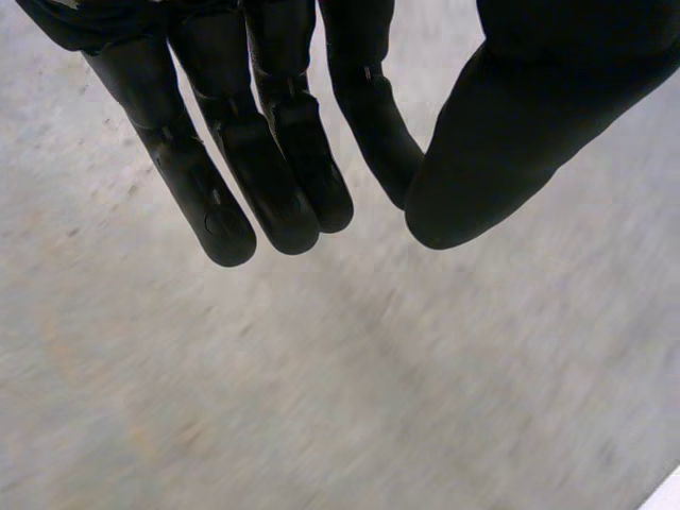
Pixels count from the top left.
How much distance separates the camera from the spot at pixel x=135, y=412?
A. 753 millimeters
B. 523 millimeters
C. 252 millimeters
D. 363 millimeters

B

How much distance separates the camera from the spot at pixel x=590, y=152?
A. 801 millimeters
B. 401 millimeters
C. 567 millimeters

A

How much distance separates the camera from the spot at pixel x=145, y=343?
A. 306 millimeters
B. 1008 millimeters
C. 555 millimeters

C

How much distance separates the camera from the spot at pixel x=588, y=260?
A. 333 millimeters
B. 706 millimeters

B

